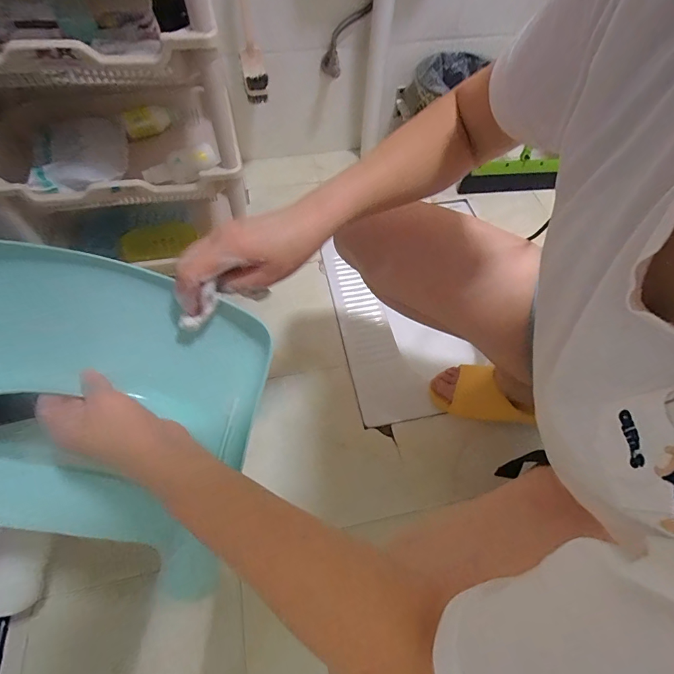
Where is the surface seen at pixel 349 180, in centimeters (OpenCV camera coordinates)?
(1.2, -14.8, 35.6)

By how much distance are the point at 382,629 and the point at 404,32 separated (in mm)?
1149

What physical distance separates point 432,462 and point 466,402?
0.131 meters

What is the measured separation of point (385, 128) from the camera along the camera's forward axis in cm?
113.4

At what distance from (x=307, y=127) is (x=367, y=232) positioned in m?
0.722

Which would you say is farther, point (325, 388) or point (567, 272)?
point (325, 388)

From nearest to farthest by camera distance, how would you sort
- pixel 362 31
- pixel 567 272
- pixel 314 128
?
pixel 567 272 < pixel 362 31 < pixel 314 128

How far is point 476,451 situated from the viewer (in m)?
0.683

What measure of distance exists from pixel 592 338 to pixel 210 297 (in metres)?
0.276

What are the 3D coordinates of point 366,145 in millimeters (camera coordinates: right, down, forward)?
(90, -586, 1148)

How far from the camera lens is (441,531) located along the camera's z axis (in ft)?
1.174

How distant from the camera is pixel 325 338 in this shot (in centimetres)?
81.5

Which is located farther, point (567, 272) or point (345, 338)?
point (345, 338)

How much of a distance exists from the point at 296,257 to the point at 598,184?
224 millimetres

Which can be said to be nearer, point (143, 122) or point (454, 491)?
point (454, 491)

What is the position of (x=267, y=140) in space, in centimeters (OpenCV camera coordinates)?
(-18.4, -52.3, 99.9)

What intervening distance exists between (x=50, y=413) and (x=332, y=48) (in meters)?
0.996

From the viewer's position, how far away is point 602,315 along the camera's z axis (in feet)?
0.696

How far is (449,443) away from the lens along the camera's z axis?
0.699 m

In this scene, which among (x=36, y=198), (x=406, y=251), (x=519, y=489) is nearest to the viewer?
(x=519, y=489)

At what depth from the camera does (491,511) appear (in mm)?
372

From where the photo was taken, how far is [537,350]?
0.329m

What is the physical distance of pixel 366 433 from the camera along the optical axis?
714mm
